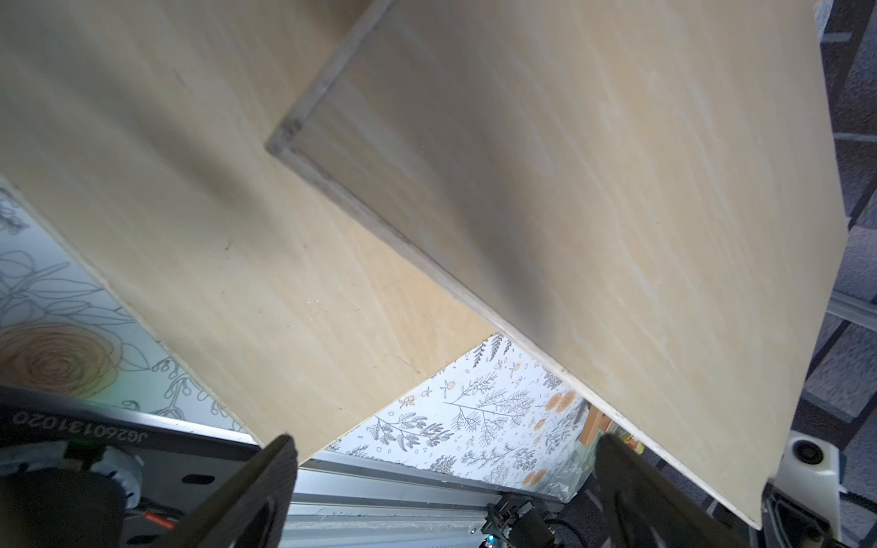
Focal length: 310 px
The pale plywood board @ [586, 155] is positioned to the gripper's right.
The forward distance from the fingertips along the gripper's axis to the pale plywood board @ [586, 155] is 46 millimetres.
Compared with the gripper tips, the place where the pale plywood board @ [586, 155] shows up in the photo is higher.
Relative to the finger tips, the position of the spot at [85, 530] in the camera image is lower.
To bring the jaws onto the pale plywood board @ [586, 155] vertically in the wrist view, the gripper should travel 74 millimetres up.
